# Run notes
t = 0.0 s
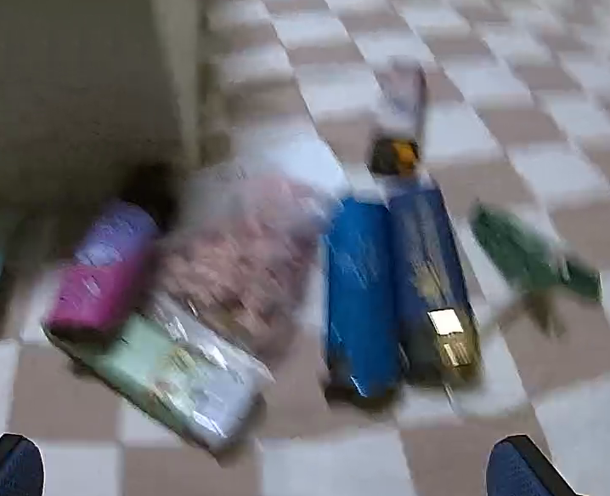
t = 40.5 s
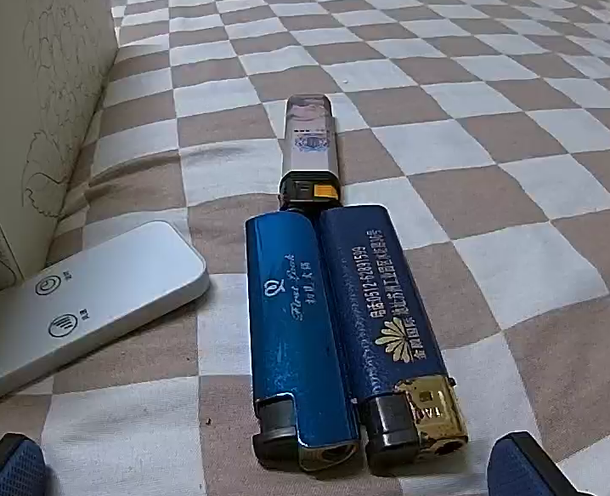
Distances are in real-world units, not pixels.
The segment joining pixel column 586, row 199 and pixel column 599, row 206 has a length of 0.6 cm.
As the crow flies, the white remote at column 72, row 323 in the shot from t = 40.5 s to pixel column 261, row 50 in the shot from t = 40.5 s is 22.3 cm.
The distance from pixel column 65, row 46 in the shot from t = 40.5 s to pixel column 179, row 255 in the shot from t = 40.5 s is 13.0 cm.
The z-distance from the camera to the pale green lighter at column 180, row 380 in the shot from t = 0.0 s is 15.4 cm.
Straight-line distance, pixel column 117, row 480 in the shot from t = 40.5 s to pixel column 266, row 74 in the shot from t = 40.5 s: 22.0 cm.
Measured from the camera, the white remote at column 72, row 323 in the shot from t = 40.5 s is 13.0 cm away.
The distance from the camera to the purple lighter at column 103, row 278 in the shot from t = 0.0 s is 16.2 cm.
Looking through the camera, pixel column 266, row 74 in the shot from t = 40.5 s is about 26.7 cm away.
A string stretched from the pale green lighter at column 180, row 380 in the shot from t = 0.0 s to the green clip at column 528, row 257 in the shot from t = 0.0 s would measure 13.2 cm.
